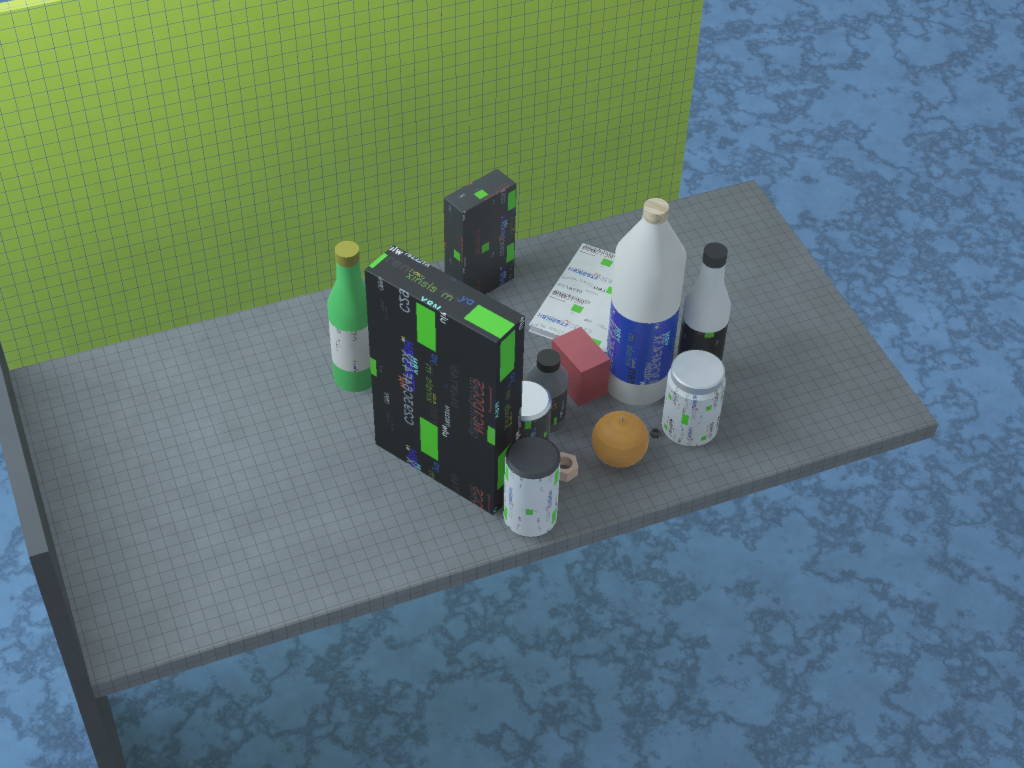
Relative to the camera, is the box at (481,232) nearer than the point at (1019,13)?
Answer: Yes
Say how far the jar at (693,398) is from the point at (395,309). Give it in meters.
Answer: 0.41
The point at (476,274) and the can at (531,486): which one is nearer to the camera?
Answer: can at (531,486)
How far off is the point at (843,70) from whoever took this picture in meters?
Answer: 4.06
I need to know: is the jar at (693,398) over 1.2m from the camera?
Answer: Yes
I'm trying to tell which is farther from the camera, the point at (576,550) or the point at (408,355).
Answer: point at (576,550)
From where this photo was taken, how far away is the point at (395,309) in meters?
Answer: 1.90
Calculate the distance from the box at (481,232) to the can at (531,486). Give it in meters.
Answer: 0.43
